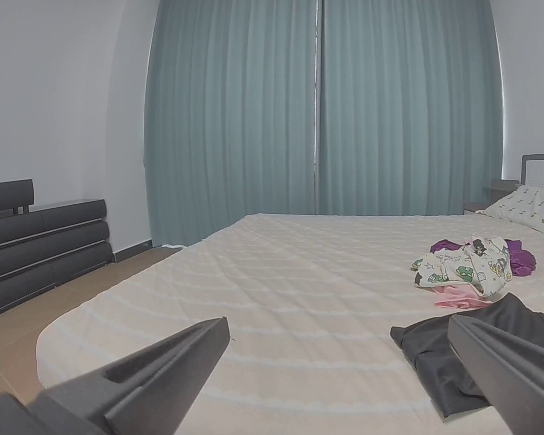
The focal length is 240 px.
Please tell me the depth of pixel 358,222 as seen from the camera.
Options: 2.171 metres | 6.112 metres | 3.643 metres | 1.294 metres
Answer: 1.294 metres
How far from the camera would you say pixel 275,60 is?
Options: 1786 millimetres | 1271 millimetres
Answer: 1786 millimetres
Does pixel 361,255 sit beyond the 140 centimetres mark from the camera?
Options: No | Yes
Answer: No
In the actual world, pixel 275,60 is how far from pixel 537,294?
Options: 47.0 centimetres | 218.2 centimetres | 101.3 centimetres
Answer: 218.2 centimetres
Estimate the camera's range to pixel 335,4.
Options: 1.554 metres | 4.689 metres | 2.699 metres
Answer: 1.554 metres
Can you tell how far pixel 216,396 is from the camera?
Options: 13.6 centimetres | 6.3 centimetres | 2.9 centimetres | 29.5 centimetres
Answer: 29.5 centimetres
